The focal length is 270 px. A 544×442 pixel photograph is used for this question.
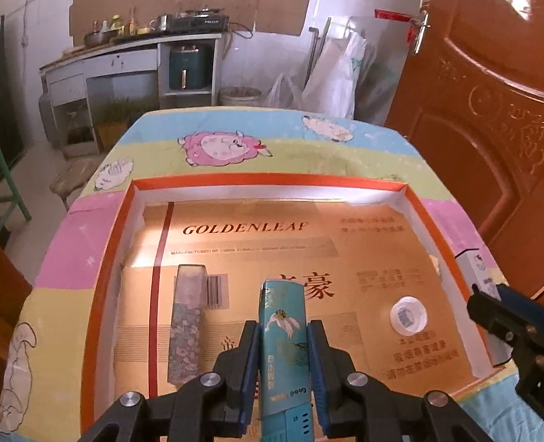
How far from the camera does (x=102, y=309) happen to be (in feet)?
0.491

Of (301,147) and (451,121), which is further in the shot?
(451,121)

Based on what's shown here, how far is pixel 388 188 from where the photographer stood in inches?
11.11

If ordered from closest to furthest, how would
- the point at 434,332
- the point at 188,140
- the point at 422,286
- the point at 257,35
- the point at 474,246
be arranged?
the point at 434,332 < the point at 422,286 < the point at 474,246 < the point at 188,140 < the point at 257,35

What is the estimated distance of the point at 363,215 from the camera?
10.72 inches

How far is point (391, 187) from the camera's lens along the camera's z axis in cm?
28.2

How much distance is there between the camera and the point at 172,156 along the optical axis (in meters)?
0.334

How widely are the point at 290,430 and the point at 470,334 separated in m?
0.191

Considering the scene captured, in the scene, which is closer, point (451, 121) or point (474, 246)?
point (474, 246)

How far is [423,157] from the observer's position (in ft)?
2.466

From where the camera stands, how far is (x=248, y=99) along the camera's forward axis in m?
1.587

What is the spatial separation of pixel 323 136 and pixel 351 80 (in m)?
0.992

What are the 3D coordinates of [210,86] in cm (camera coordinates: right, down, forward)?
(-38.1, -83.1, 145.7)

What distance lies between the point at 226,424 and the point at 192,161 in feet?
1.027

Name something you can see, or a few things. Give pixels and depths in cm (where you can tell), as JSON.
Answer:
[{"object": "orange-rimmed shallow box", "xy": [108, 269], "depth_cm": 17.0}, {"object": "white bottle cap", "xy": [408, 317], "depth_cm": 17.5}, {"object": "teal lighter", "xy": [285, 360], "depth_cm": 10.5}, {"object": "brown wooden door", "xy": [517, 100]}, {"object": "floral-patterned lighter", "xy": [187, 319], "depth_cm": 15.0}, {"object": "kitchen counter", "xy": [136, 52]}]

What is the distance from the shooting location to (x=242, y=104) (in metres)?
1.595

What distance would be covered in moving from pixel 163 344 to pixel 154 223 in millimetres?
120

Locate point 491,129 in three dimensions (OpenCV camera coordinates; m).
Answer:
(0.530, -0.255, 0.462)
